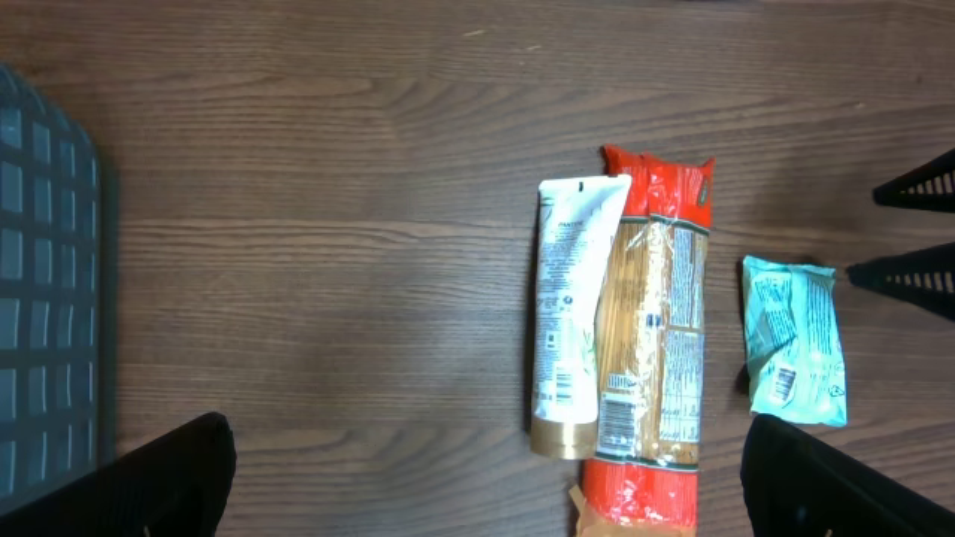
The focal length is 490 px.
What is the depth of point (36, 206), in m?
0.283
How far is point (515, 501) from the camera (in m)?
0.374
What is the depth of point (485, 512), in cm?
37.1
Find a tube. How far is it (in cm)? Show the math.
Pixel: (582, 202)
Endpoints: (575, 459), (585, 178)
Apparent size = √((585 - 575)² + (459 - 178)²) = 281 px
Physical size ≈ 20.8 cm
Depth = focal length × physical size / apparent size = 490 × 20.8 / 281 = 36.3 cm
